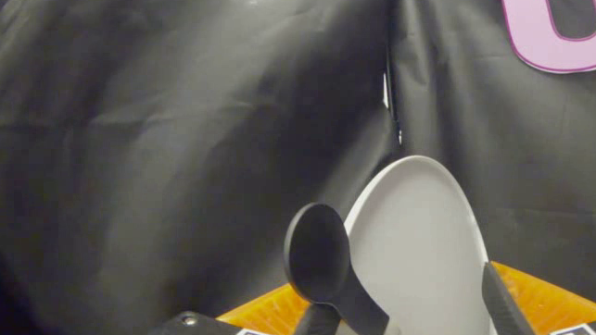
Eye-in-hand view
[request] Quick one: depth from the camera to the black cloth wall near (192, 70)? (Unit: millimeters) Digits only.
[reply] 393
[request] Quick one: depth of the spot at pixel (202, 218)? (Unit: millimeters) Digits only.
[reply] 367
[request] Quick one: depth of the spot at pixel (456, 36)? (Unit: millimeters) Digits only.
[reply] 517
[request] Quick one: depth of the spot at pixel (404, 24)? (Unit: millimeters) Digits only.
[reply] 541
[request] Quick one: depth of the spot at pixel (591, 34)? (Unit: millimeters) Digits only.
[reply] 285
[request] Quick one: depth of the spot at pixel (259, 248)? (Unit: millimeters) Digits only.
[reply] 398
